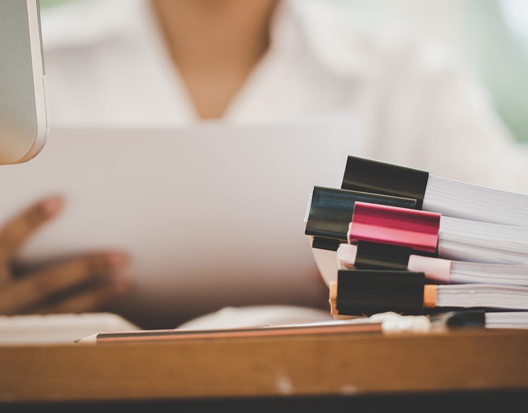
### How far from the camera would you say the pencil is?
42.1 cm

